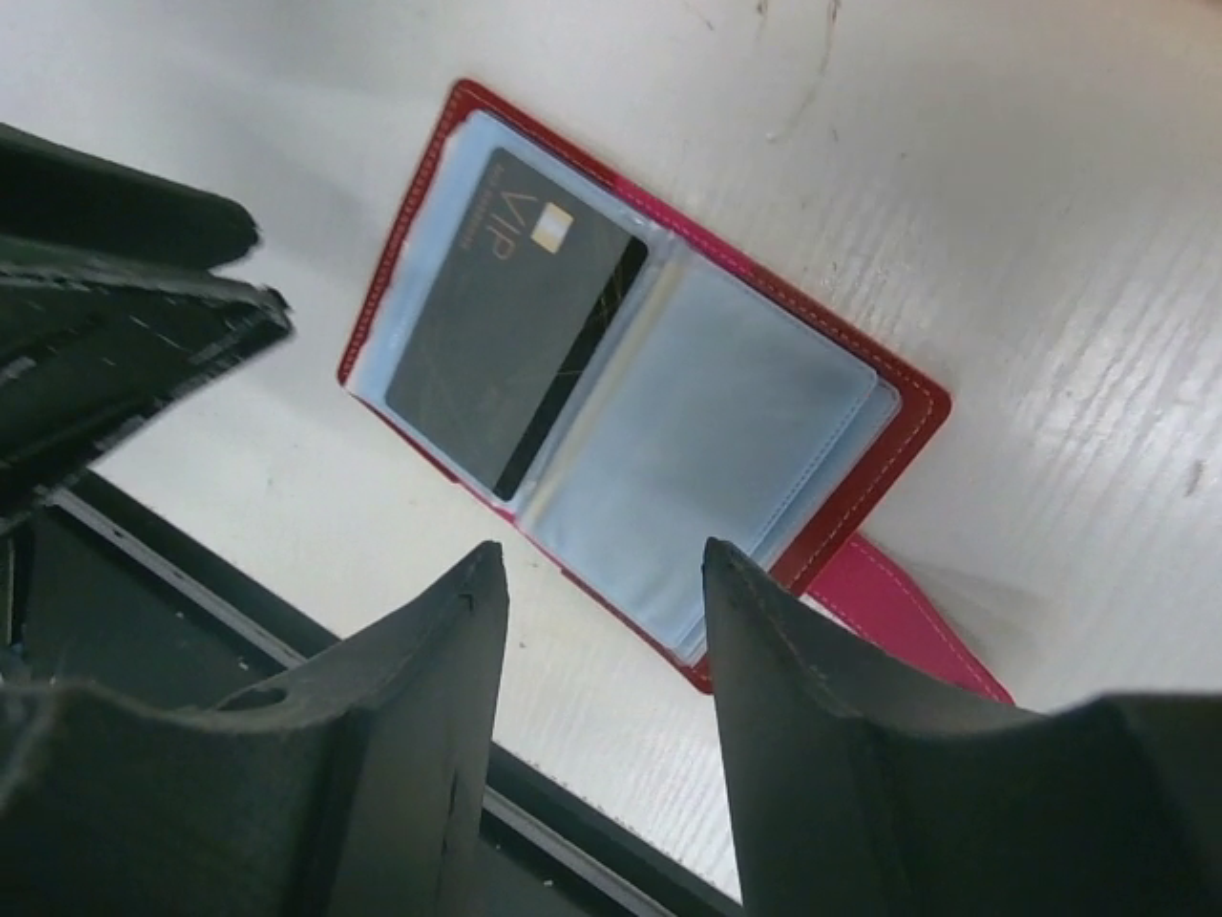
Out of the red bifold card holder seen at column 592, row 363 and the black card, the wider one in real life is the red bifold card holder.
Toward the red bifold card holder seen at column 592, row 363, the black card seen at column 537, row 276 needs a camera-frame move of 1.5 centimetres to the right, 2.4 centimetres down and 0.2 centimetres back.
